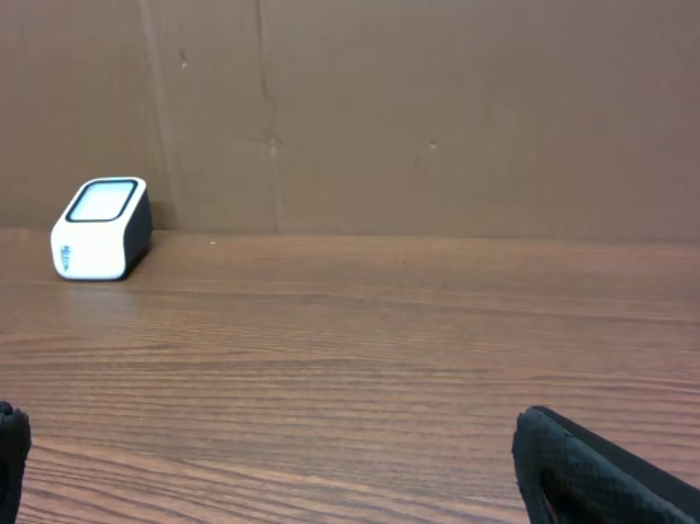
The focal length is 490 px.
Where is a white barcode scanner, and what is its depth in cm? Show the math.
Location: (100, 230)
Opposite edges: (53, 228), (150, 228)
Span in the image = 150 − 53 = 97 px
Real span ≈ 11.1 cm
Depth = focal length × real span ÷ span in the image = 490 × 11.1 ÷ 97 = 56.1 cm
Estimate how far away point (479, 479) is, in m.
0.294
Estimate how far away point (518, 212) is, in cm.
57.5
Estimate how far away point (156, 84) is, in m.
0.616
